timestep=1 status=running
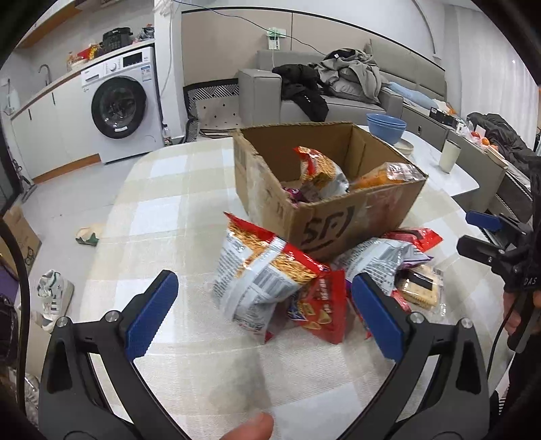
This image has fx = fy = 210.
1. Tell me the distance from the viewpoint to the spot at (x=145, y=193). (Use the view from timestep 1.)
Along the camera's viewing axis, the spot at (x=145, y=193) is 44.2 cm out.
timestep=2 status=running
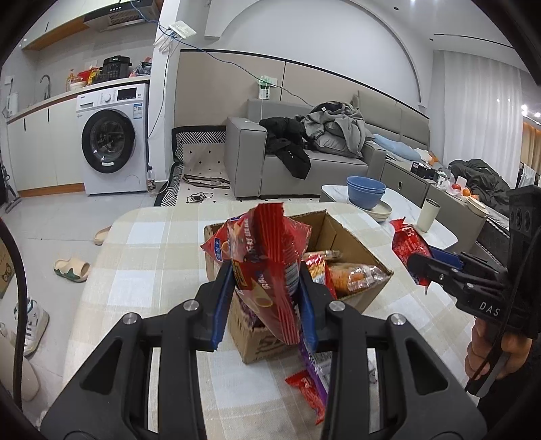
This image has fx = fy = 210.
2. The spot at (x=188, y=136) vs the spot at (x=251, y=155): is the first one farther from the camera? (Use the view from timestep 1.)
Yes.
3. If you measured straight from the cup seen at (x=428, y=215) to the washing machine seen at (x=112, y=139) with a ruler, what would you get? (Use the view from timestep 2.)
The estimated distance from the washing machine seen at (x=112, y=139) to the cup seen at (x=428, y=215) is 282.0 cm.
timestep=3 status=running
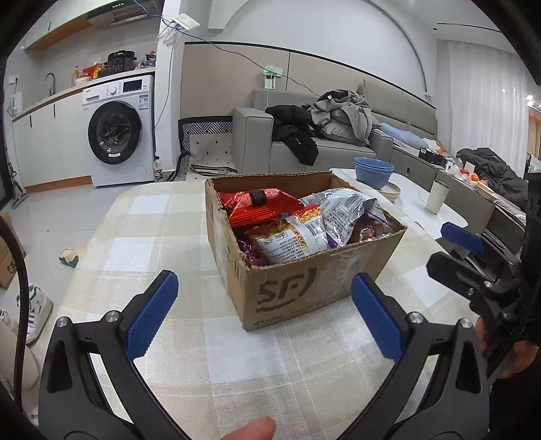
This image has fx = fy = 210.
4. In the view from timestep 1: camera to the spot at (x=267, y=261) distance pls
Looking through the camera, the spot at (x=267, y=261) is about 19.5 cm away.
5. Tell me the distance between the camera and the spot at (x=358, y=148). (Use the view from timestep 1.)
The estimated depth of the spot at (x=358, y=148) from the camera is 42.0 cm.
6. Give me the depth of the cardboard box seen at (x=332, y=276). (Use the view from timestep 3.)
The distance between the camera and the cardboard box seen at (x=332, y=276) comes out to 22.5 cm.
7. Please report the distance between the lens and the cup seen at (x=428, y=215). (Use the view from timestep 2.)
The distance from the camera to the cup seen at (x=428, y=215) is 101.1 cm.
